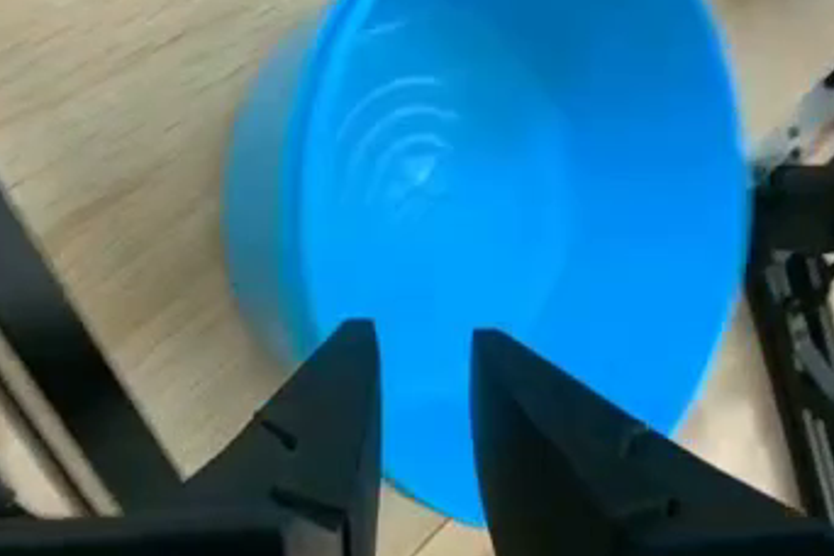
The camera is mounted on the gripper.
Distance from the fingertips to the blue bowl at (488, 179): 0.091 metres.
